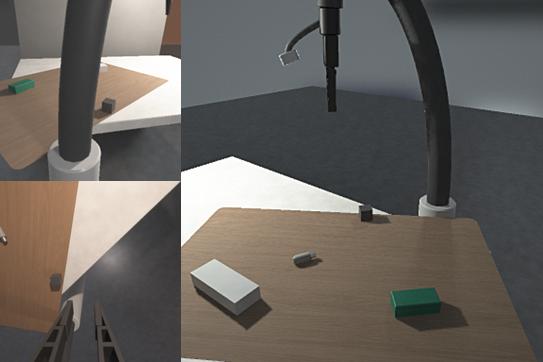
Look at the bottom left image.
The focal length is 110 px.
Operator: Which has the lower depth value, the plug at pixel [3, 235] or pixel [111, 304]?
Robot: plug at pixel [3, 235]
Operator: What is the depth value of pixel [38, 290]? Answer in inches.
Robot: 15.4
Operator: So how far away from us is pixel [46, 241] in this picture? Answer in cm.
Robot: 33.1
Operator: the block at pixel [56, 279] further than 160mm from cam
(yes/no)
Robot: Yes
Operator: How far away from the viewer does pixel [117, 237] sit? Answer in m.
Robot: 0.326
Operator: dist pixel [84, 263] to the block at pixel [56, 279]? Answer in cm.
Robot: 10.4
